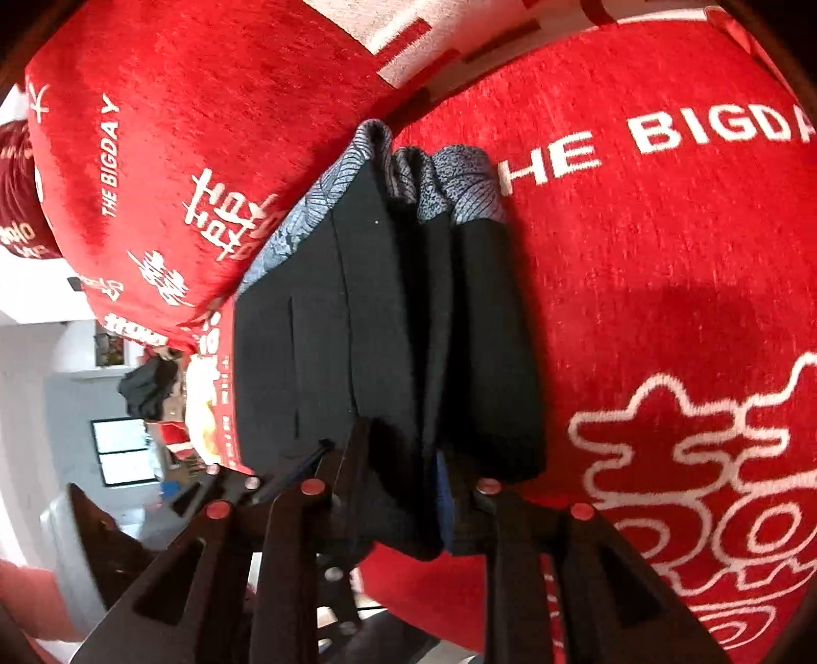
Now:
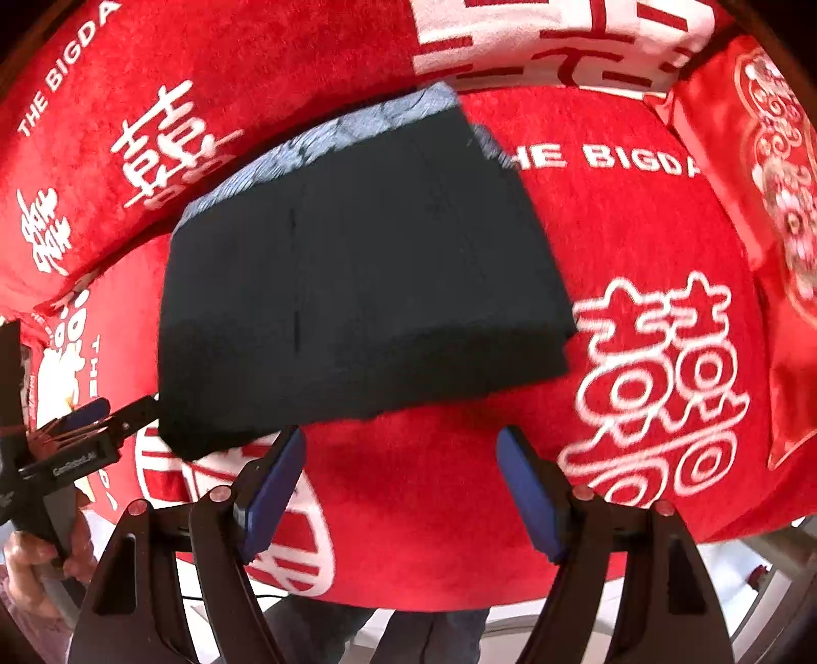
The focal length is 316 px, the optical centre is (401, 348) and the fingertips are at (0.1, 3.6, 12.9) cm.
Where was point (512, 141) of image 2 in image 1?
[525, 142]
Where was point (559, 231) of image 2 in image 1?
[578, 288]
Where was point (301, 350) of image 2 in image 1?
[298, 438]
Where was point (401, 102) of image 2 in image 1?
[329, 172]
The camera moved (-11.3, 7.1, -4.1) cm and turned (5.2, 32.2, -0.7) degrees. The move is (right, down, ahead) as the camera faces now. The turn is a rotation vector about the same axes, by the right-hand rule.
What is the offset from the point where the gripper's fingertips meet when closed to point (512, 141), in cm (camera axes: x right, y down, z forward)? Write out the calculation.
Match in image 1: (525, 142)
Lens distortion: large, but it mostly cancels out here
With the camera's turn undone = (525, 142) rotated by (-5.2, -32.2, 0.7) degrees = (341, 191)
Disparity in x = 341 − 512 = -171 px
Pixels from centre = 341 − 401 = -60 px
Depth = (focal length × move right − pixels from centre × move ahead) / disparity = (316 × (-11.3) − (-60) × (-4.1)) / (-171) = (-3570.8 − 246) / (-171) = -3816.8 / (-171) = 22.3 cm
Right of the camera ≈ 9.9 cm
Down from the camera ≈ -18.5 cm
Offset = (right, down, depth) − fingertips = (9.9, -18.5, 22.3) − (0.1, 3.6, 12.9) = (9.8, -22.1, 9.4) cm
Would closing now pinch that exact spot? no
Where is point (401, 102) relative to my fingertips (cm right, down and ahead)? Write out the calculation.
Match in image 1: (329, 172)
Lens distortion: large, but it mostly cancels out here
With the camera's turn undone = (329, 172) rotated by (-5.2, -32.2, 0.7) degrees = (101, 151)
Disparity in x = 101 − 401 = -300 px
Pixels from centre = 101 − 401 = -300 px
Depth = (focal length × move right − pixels from centre × move ahead) / disparity = (316 × (-11.3) − (-300) × (-4.1)) / (-300) = (-3570.8 − 1230) / (-300) = -4800.8 / (-300) = 16.0 cm
Right of the camera ≈ 0.0 cm
Down from the camera ≈ -16.1 cm
Offset = (right, down, depth) − fingertips = (0.0, -16.1, 16.0) − (0.1, 3.6, 12.9) = (-0.1, -19.7, 3.1) cm
Would closing now pinch that exact spot? no
